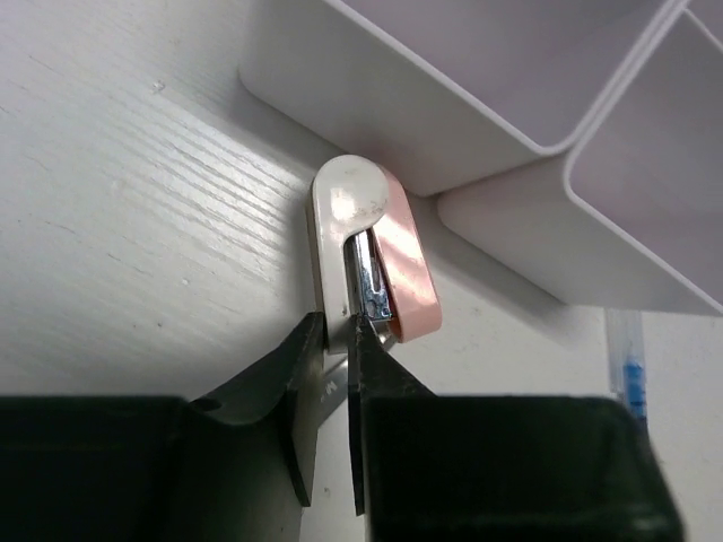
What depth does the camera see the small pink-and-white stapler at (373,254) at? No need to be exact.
15 cm, roughly.
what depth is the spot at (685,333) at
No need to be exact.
I'd say 24 cm.
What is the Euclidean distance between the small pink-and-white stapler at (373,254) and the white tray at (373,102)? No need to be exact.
approx 5 cm
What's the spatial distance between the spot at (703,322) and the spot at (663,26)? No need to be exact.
Just about 20 cm.
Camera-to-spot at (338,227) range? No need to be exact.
15 cm from the camera.
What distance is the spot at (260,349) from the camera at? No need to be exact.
Looks like 16 cm.
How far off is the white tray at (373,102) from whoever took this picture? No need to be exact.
About 13 cm from the camera.
